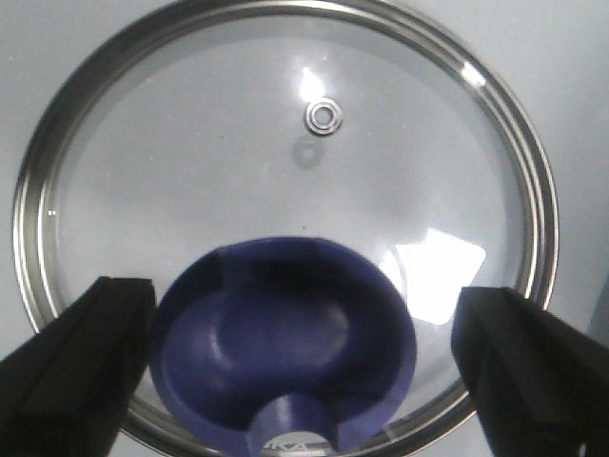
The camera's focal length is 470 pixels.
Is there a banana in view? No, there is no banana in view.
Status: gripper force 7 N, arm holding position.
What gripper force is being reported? 7 N
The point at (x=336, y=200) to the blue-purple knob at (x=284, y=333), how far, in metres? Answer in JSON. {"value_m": 0.057}
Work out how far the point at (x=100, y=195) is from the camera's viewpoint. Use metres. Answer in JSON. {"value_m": 0.155}
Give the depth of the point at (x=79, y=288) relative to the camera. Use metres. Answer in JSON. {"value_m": 0.164}
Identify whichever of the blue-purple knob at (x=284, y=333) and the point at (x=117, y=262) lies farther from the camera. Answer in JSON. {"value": "point at (x=117, y=262)"}
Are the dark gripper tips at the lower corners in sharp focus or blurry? Blurry
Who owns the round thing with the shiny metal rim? Can't tell from the photo
